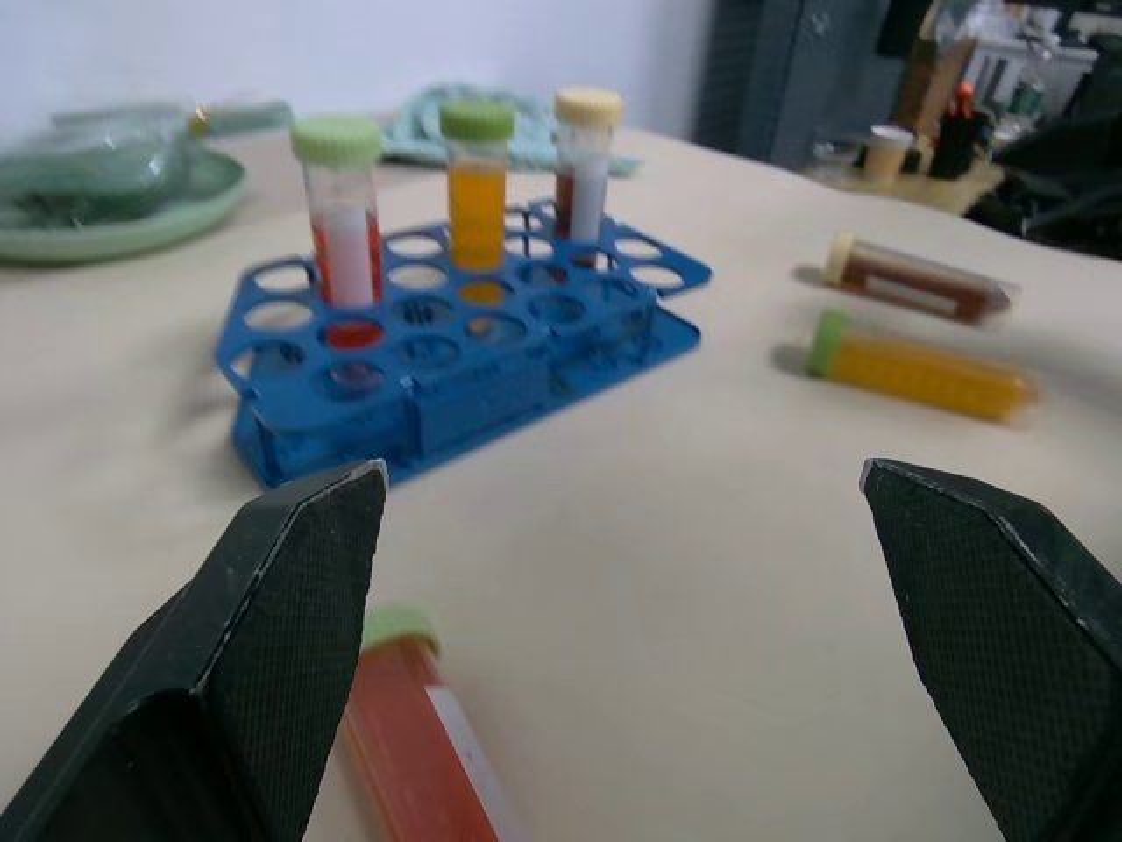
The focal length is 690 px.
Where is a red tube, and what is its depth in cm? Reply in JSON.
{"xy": [414, 739], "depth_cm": 17.6}
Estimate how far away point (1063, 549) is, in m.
0.069
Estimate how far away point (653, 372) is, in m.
0.366
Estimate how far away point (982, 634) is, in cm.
7.5
